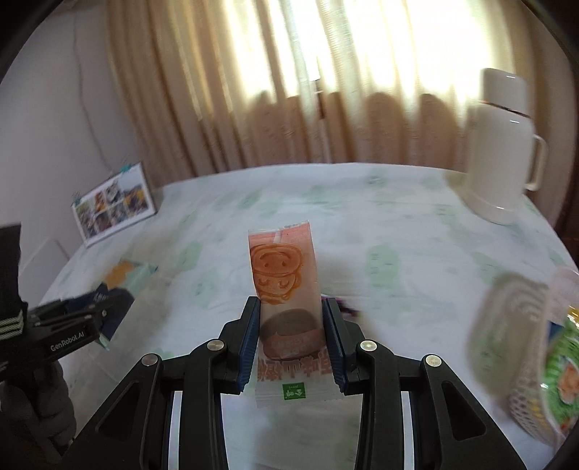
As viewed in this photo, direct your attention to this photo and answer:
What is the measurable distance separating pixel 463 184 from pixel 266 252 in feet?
1.386

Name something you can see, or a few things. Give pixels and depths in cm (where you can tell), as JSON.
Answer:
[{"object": "green packet", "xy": [565, 376]}, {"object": "white basket", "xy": [532, 388]}, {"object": "orange snack packet", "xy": [286, 289], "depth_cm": 11.5}]

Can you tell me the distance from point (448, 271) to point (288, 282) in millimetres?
203

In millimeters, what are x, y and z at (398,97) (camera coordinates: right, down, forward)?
(390, -528, 601)

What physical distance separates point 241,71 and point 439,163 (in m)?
0.884

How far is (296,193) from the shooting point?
15.97 inches

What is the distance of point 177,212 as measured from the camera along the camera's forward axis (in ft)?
1.510

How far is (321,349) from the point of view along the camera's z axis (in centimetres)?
9.4

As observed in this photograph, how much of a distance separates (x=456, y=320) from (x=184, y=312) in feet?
0.971

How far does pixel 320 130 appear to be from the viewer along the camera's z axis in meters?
0.772

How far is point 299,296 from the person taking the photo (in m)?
0.112

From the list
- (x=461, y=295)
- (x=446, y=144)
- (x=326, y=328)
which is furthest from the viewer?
(x=446, y=144)

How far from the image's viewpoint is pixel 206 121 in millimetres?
826

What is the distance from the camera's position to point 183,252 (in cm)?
33.1

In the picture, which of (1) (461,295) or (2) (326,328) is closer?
(2) (326,328)

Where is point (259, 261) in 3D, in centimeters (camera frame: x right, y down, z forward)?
(-1.8, 1.0, 13.1)

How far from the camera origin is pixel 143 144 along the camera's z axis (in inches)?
38.88

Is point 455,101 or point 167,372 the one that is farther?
point 455,101
